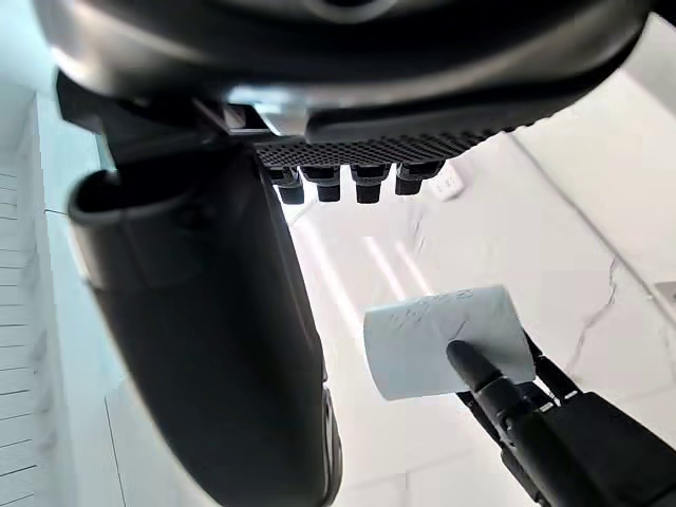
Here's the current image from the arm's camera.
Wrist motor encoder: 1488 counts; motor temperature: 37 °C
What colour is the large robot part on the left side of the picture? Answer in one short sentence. The large robot part on the left is black.
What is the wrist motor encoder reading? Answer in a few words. 1488 counts
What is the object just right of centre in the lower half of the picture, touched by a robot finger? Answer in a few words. A plain cylinder, perhaps a cup
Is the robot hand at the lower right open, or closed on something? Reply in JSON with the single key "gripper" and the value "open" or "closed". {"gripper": "closed"}
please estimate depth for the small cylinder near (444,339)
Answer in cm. 23.4
